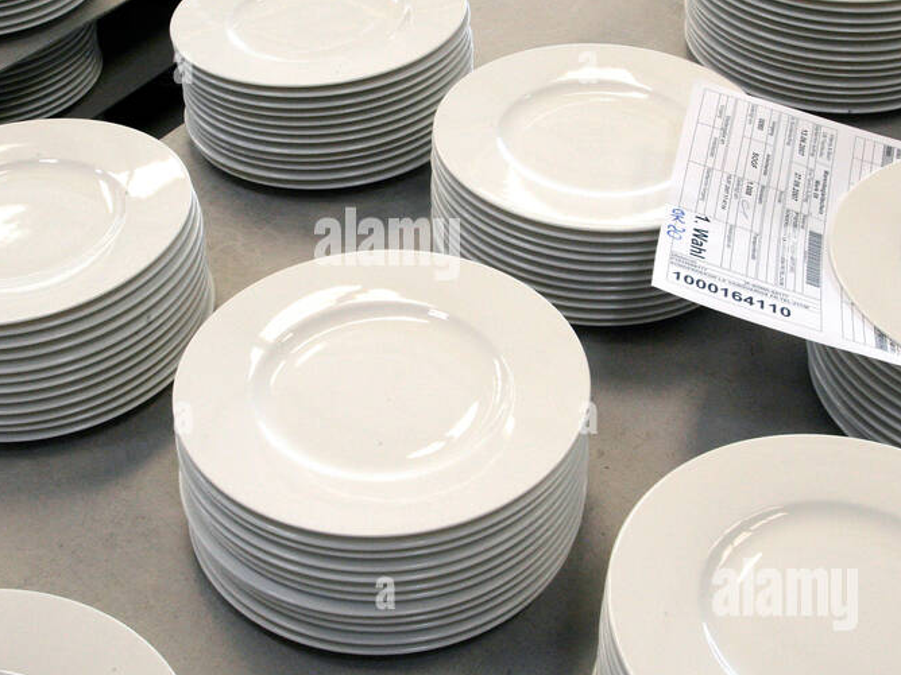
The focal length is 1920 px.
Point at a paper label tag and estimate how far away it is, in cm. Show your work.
Location: (770, 217)
Edges: (710, 88), (826, 344)
Apparent size = √((826 − 710)² + (344 − 88)²) = 281 px
Physical size ≈ 18.5 cm
Depth = focal length × physical size / apparent size = 1920 × 18.5 / 281 = 126.4 cm
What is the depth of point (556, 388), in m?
1.11
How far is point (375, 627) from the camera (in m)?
1.07
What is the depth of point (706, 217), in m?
1.25
